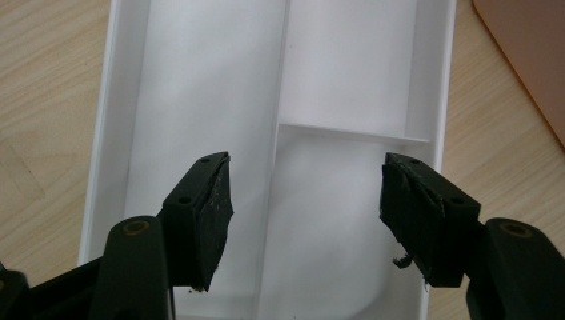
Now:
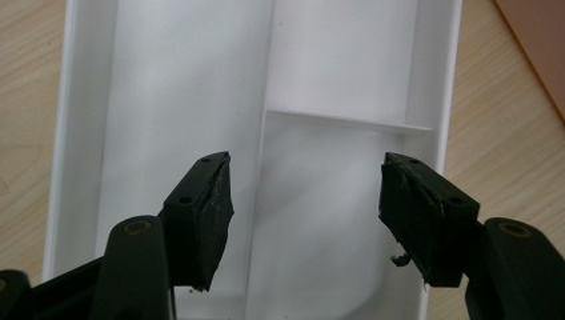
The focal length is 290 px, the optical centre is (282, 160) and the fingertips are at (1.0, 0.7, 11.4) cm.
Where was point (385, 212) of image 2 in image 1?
[386, 212]
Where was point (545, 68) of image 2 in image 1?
[534, 86]
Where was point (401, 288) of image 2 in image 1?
[404, 291]
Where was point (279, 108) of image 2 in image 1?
[290, 122]
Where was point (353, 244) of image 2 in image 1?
[358, 248]
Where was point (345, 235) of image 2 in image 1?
[351, 239]
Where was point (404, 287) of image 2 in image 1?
[406, 290]
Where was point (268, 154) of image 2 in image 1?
[279, 165]
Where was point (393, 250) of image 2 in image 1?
[396, 253]
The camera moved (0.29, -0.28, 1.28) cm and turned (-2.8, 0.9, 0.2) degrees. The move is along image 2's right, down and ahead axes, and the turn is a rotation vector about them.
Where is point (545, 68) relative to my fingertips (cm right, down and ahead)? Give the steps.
In image 1: (534, 86)
Lens distortion: small
With the camera's turn undone = (534, 86) rotated by (2.8, -0.9, -0.2) degrees = (529, 71)
Disparity in x = 529 - 545 = -16 px
Pixels from centre = 529 - 282 = 247 px
Depth = (focal length * move right - pixels from centre * move ahead) / disparity = (290 * 0.29 - 247 * 1.28) / (-16) = (84.1 - 316.16) / (-16) = -232.06 / (-16) = 14.5 cm
Right of the camera ~ 13.3 cm
Down from the camera ~ -4.6 cm
Offset = (right, down, depth) - fingertips = (13.3, -4.6, 14.5) - (1.0, 0.7, 11.4) = (12.3, -5.3, 3.1) cm
Would closing now pinch that exact spot? no
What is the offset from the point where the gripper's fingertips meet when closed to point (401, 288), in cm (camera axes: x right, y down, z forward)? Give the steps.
In image 1: (404, 291)
Lens distortion: small
With the camera's turn undone = (404, 291) rotated by (2.8, -0.9, -0.2) degrees = (397, 273)
Disparity in y = 273 - 288 = -15 px
Pixels from centre = 273 - 160 = 113 px
Depth = (focal length * move down - pixels from centre * move ahead) / disparity = (290 * (-0.28) - 113 * 1.28) / (-15) = (-81.2 - 144.64) / (-15) = -225.84 / (-15) = 15.1 cm
Right of the camera = (x - centre x) * depth / focal length = (401 - 282) * 15.1 / 290 = 6.2 cm
Down from the camera = (y - centre y) * depth / focal length = (288 - 160) * 15.1 / 290 = 6.7 cm
Offset = (right, down, depth) - fingertips = (6.2, 6.7, 15.1) - (1.0, 0.7, 11.4) = (5.2, 6.0, 3.7) cm
Would closing now pinch that exact spot? no
